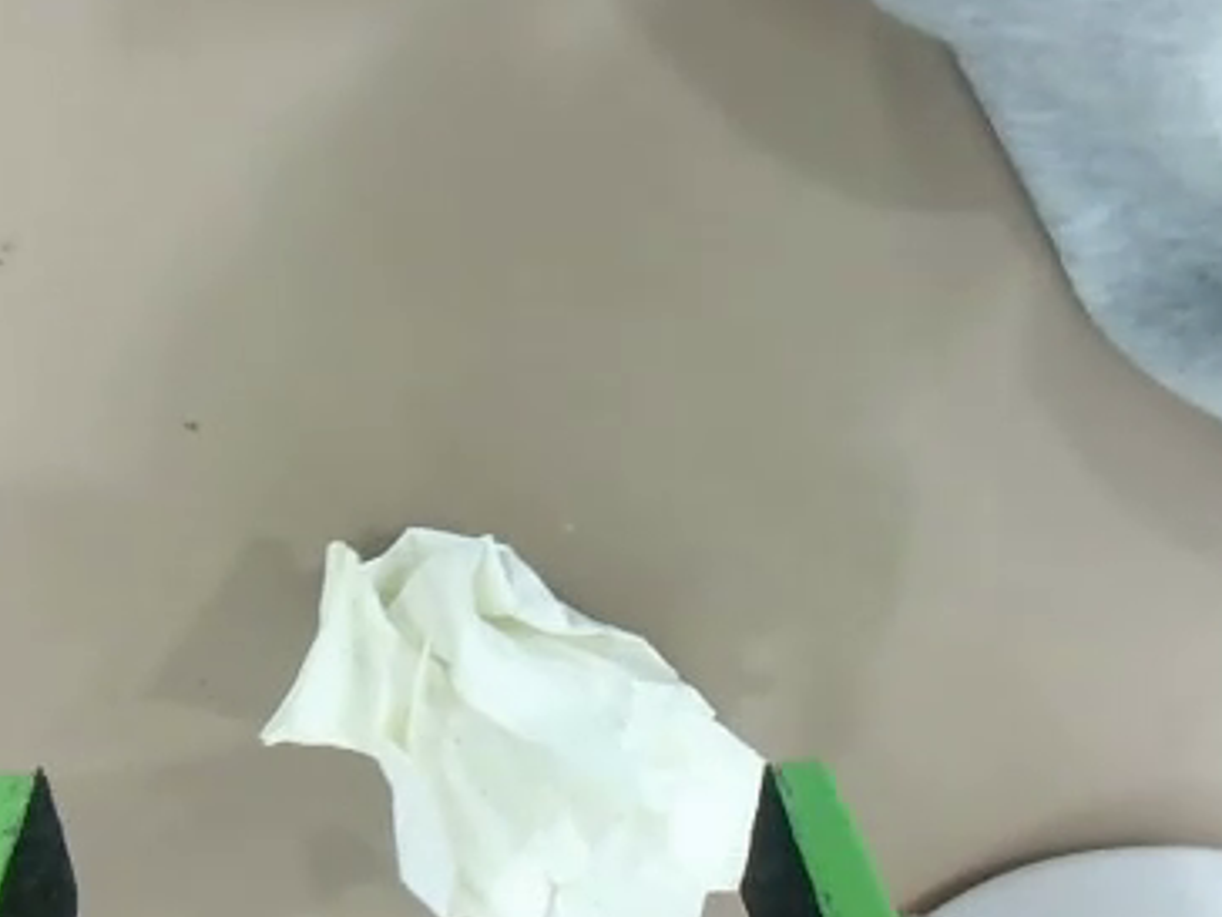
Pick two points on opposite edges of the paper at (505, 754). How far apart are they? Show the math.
Real span ≈ 7.4 cm
Endpoints: (319, 627), (707, 892)
Apparent span = √((707 − 319)² + (892 − 627)²) = 470 px
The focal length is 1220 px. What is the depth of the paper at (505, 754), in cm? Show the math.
Depth = focal length × real span ÷ apparent span = 1220 × 7.4 ÷ 470 = 19.2 cm
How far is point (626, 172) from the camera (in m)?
0.165
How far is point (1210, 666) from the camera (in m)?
0.211
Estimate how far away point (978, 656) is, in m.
0.204
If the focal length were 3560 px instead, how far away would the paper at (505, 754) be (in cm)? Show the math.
Depth = focal length × real span ÷ apparent span = 3560 × 7.4 ÷ 470 = 56.1 cm
